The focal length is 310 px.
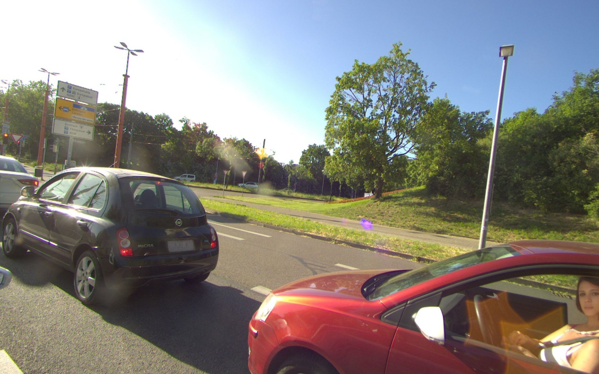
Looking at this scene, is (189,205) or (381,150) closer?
(189,205)

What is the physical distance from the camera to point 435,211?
62.8 ft

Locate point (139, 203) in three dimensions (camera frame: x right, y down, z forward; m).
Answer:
(-2.19, 0.11, 4.17)

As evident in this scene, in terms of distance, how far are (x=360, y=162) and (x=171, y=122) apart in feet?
217

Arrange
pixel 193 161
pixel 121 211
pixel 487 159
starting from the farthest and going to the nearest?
1. pixel 193 161
2. pixel 487 159
3. pixel 121 211

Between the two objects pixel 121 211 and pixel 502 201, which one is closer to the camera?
pixel 121 211

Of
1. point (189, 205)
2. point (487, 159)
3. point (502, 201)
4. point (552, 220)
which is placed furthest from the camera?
point (487, 159)

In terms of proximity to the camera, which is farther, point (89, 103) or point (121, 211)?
point (89, 103)

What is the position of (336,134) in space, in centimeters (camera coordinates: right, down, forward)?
(250, -408, 2154)

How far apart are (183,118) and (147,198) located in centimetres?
7740

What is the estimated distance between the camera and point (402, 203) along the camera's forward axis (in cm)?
2195

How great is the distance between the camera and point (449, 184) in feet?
68.0

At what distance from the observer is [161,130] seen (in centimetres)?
7042

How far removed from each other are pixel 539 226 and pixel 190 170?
230 ft

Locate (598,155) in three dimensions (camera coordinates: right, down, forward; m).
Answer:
(14.86, -1.92, 15.34)

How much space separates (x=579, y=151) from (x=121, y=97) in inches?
1382

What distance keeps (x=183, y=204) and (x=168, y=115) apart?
78230 mm

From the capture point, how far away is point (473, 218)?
17245 millimetres

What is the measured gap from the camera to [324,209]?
2567 cm

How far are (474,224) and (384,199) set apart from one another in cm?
824

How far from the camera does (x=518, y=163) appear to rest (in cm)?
1890

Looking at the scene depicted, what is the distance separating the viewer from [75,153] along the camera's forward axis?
202ft

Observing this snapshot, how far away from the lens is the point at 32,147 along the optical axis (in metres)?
73.1
